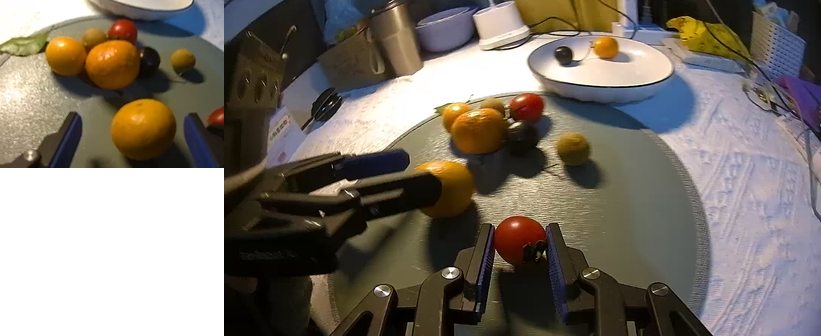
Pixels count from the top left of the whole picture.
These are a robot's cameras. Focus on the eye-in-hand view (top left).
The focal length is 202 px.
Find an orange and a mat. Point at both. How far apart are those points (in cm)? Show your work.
Orange: at (143, 129), depth ≈ 11.1 cm
Mat: at (18, 117), depth ≈ 13.2 cm
Gap in the image plane ≈ 9.3 cm
Depth gap = 13.2 − 11.1 = 2.1 cm
Total distance = √(gap in the image plane² + depth gap²) = √(9.3² + 2.1²) = 9.5 cm
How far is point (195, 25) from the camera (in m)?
0.284
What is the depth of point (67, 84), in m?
0.165
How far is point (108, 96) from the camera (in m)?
0.167
